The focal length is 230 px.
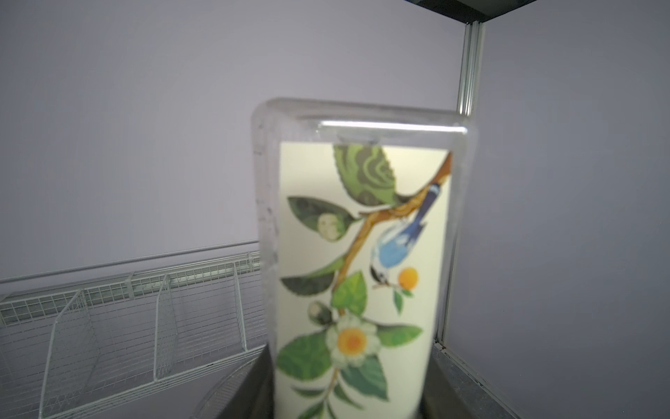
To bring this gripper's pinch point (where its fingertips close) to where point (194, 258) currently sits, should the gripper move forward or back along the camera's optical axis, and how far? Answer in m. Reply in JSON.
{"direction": "forward", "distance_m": 0.365}

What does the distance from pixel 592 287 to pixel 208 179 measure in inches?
32.46

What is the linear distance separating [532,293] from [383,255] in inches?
29.98

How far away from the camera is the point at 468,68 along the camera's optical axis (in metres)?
0.676

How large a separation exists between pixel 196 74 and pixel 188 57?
26mm

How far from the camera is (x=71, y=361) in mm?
403

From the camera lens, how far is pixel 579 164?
509 millimetres

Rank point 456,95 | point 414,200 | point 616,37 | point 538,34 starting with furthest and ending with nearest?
point 456,95, point 538,34, point 616,37, point 414,200

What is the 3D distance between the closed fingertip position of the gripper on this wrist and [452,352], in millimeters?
891

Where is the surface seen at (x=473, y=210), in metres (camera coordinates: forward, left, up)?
(0.726, -0.412, -0.013)

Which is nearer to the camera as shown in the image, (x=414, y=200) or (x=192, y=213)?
(x=414, y=200)

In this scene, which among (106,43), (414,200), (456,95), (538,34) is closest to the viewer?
(414,200)

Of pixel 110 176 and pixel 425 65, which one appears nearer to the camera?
pixel 110 176

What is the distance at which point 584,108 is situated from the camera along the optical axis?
0.495 metres

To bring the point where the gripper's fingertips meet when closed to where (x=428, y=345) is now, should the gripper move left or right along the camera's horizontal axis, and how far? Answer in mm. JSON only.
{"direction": "right", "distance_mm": 23}

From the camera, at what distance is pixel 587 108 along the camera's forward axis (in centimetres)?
49.1

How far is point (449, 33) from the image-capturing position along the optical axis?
644 millimetres

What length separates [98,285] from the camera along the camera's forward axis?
38.8 cm

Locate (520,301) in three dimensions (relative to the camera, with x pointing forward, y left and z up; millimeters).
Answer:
(633, -487, -239)

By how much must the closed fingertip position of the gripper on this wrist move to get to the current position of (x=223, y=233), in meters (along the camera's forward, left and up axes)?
(0.382, 0.234, -0.001)

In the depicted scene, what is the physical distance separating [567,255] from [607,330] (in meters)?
0.152

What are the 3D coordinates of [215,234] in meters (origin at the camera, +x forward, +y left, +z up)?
(0.470, 0.246, -0.053)

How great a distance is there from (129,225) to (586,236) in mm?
902

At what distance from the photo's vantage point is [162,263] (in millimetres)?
436

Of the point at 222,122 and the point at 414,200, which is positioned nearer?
the point at 414,200

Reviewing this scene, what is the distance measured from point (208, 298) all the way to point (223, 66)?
423mm

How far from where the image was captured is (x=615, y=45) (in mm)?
448
